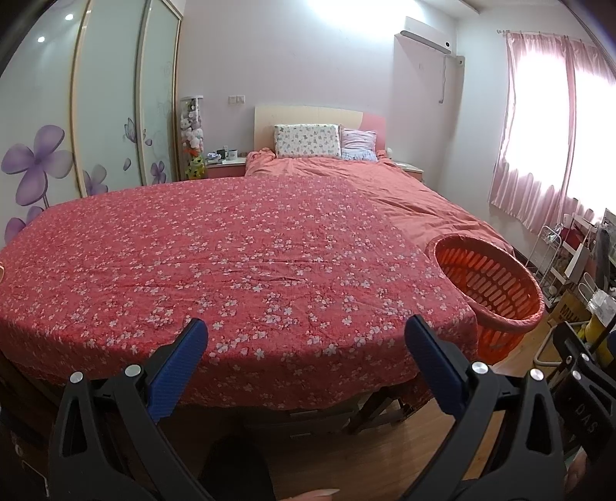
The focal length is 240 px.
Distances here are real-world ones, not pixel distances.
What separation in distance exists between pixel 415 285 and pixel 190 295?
28.6 centimetres

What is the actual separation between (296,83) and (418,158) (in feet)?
5.996

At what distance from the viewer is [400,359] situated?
9.40 inches

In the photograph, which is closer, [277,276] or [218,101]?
[277,276]

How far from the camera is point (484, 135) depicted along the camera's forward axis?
199.6 cm

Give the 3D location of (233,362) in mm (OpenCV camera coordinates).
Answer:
(-66, 100, 193)

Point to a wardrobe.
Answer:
[108, 116]

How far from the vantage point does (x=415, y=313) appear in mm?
254

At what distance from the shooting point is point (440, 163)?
2828mm

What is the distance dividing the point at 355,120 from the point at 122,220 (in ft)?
8.327

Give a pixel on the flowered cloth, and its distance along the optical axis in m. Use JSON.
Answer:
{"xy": [231, 262], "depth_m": 0.311}

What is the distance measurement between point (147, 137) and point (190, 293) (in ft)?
6.357

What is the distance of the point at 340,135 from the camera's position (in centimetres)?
227.8

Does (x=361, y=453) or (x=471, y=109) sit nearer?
(x=361, y=453)

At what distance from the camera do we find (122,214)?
42.4 centimetres

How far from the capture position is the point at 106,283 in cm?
23.9

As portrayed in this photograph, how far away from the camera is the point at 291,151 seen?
7.077 ft

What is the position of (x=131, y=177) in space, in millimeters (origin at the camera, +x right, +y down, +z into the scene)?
(-1292, -552, 1349)

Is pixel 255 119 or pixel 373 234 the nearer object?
pixel 373 234
